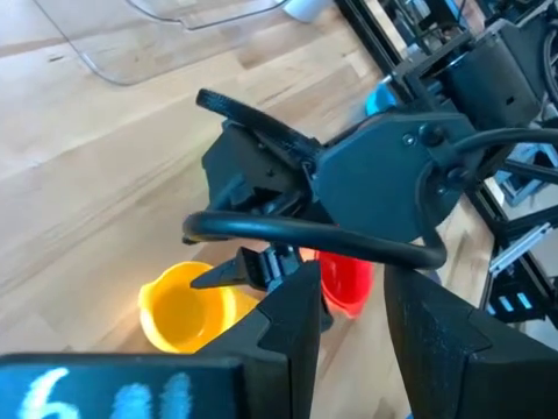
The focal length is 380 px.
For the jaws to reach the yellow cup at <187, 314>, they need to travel 12.6 centimeters left, 13.6 centimeters down and 17.5 centimeters forward.
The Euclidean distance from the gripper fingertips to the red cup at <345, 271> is 31.0 centimeters.
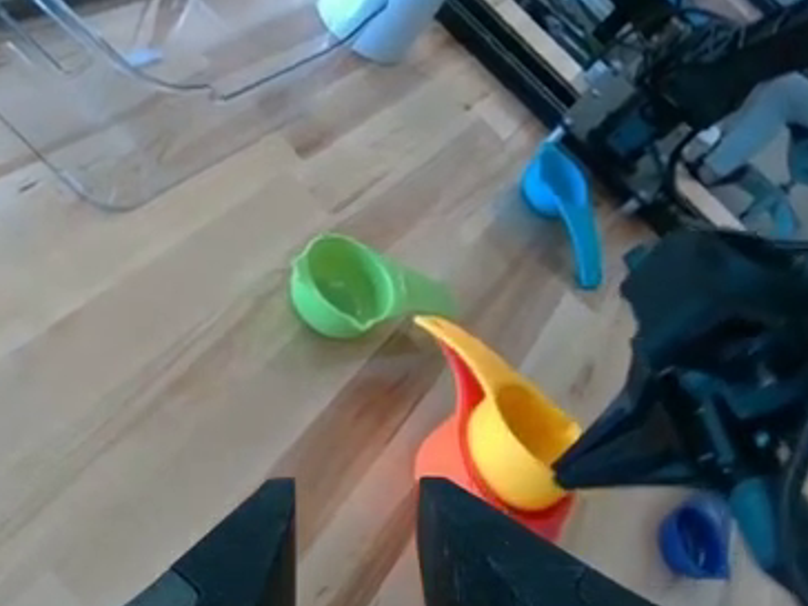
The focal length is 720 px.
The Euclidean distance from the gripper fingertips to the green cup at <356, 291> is 37.2 centimeters.
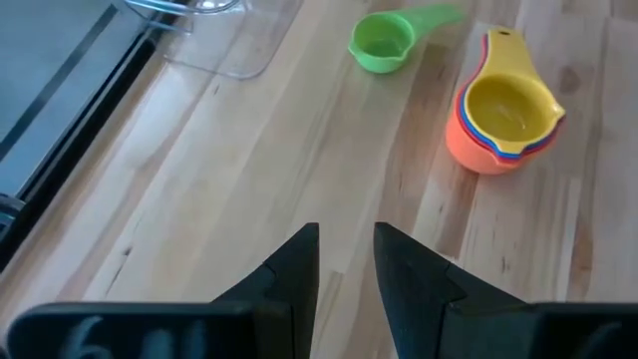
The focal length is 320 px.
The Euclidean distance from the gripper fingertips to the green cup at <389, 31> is 31.4 centimeters.
